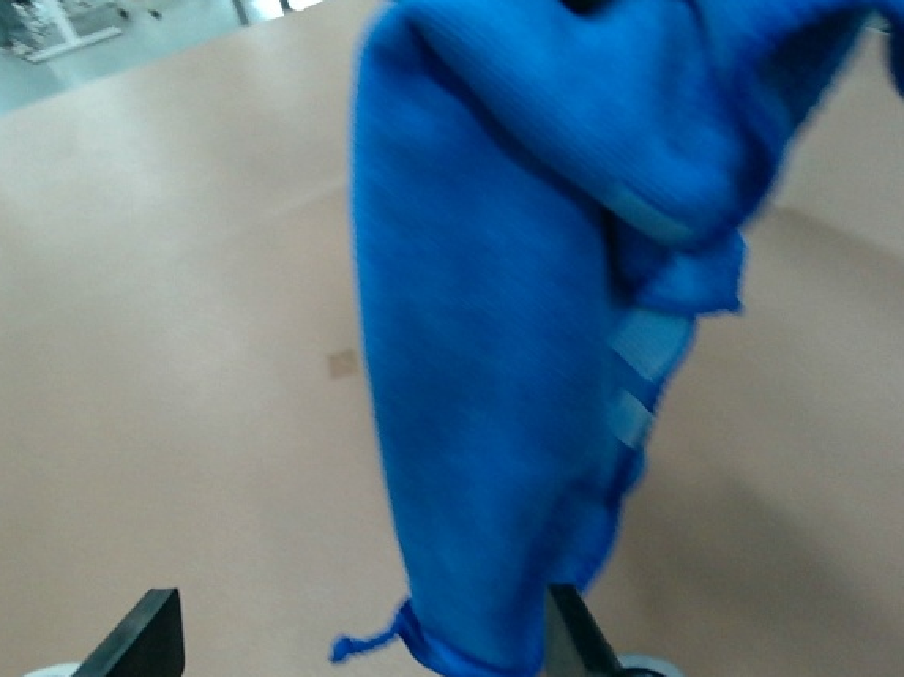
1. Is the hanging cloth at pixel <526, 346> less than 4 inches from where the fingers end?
yep
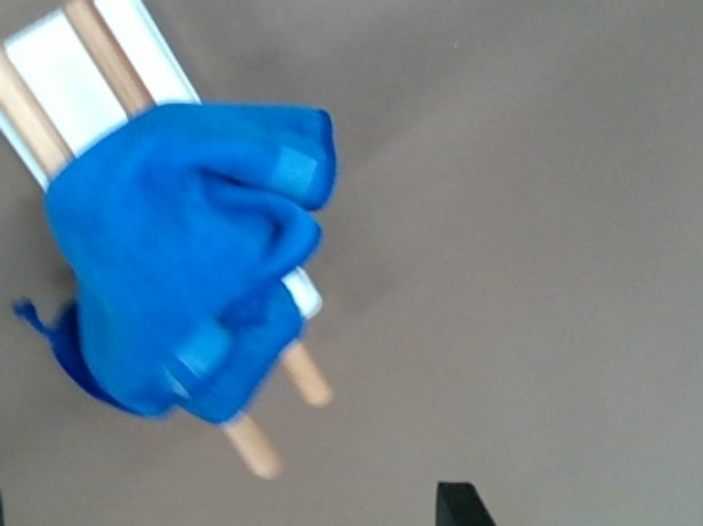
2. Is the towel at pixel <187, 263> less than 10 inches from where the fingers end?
yep
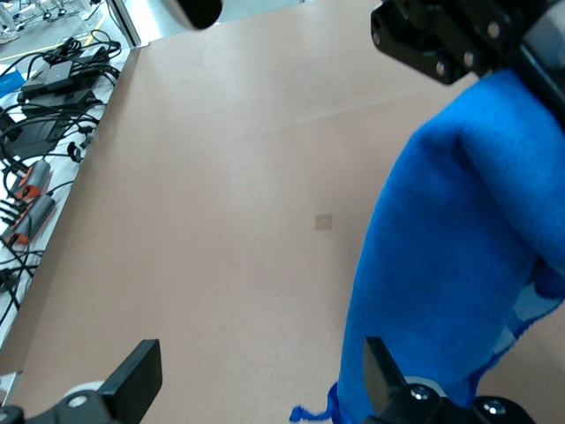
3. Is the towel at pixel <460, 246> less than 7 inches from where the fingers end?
yep
